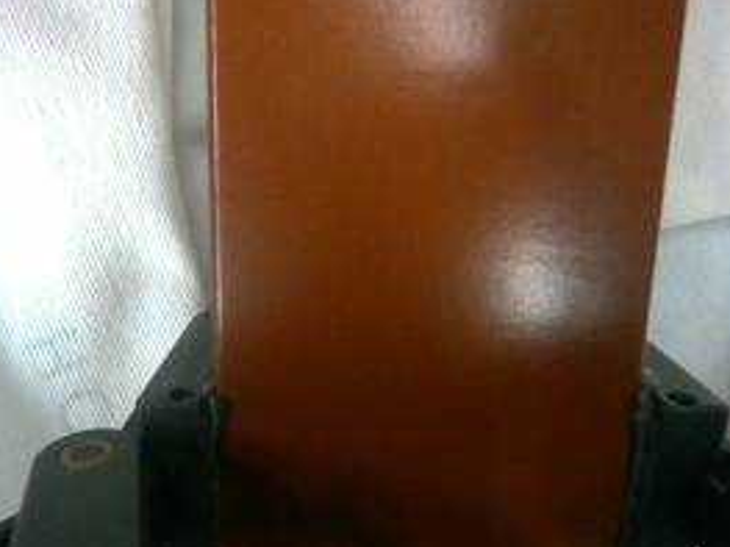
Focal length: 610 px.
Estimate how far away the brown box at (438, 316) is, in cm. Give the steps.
Real size ≈ 5.4 cm
Opposite edges: (217, 316), (645, 316)
Size in pixels = 645 - 217 = 428 px
Distance = focal length × real size / size in pixels = 610 × 5.4 / 428 = 7.7 cm
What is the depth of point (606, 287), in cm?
7.5
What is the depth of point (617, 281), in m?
0.07
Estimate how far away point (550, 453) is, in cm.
7.8
